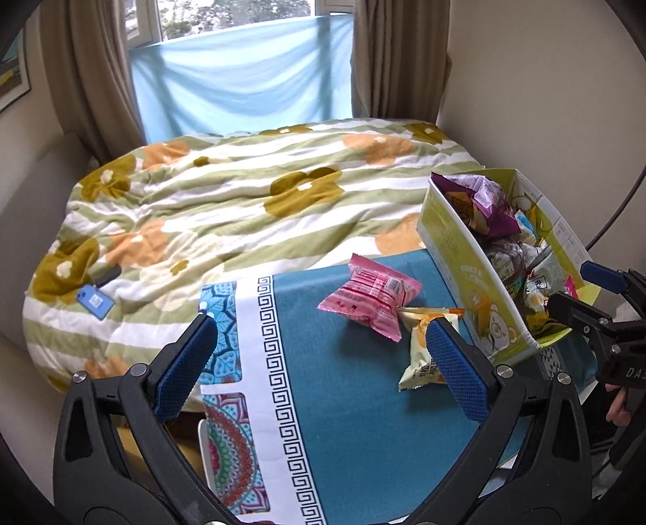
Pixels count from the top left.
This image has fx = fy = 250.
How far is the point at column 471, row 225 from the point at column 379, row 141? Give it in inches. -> Roughly 27.7 in in a straight line.
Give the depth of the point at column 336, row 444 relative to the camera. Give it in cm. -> It's 22.7 cm away.
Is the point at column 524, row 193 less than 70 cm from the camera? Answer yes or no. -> Yes.
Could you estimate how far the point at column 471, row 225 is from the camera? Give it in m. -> Close to 0.304 m.
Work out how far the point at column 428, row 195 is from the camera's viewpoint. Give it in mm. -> Its depth is about 356 mm.
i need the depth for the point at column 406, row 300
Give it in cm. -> It's about 31.7 cm away.
